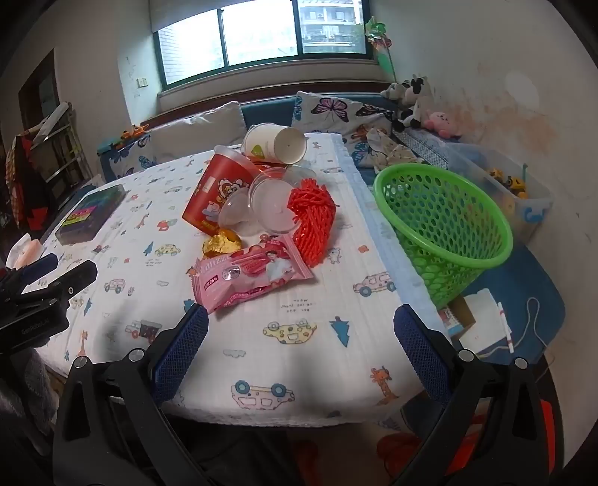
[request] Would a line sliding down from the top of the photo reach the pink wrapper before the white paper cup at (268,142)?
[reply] no
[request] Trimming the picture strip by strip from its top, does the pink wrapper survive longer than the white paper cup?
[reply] yes
